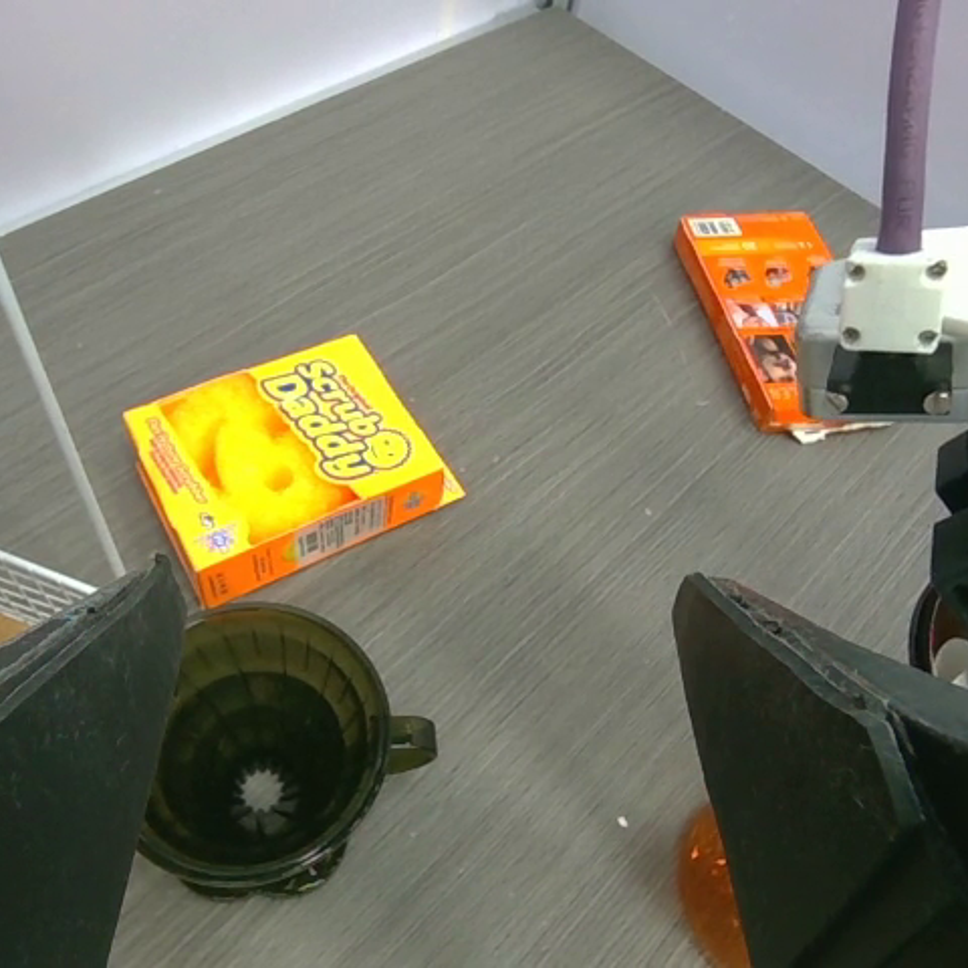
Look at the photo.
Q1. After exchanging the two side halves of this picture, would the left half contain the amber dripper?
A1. yes

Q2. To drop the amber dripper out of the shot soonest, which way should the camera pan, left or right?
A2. left

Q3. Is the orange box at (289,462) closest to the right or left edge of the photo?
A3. left

